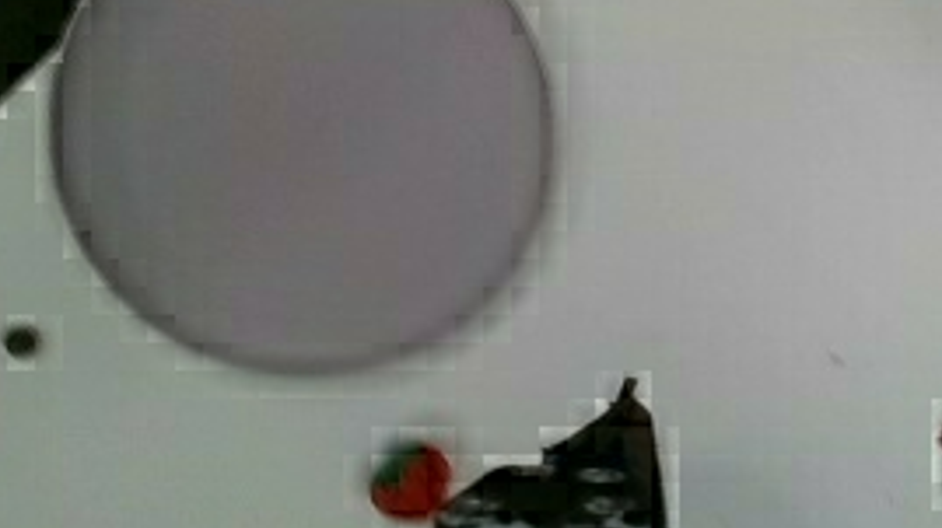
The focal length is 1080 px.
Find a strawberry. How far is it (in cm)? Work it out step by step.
Position in the image: (414, 477)
Opposite edges: (369, 482), (449, 482)
Size in the image = 449 − 369 = 80 px
Actual size ≈ 4.0 cm
Distance = focal length × actual size ÷ size in the image = 1080 × 4.0 ÷ 80 = 54.0 cm
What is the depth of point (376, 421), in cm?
54.6
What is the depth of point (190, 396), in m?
0.542
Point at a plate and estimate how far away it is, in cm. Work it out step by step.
Position in the image: (306, 131)
Opposite edges: (50, 127), (551, 127)
Size in the image = 551 − 50 = 501 px
Actual size ≈ 24.4 cm
Distance = focal length × actual size ÷ size in the image = 1080 × 24.4 ÷ 501 = 52.6 cm
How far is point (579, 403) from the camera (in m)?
0.542
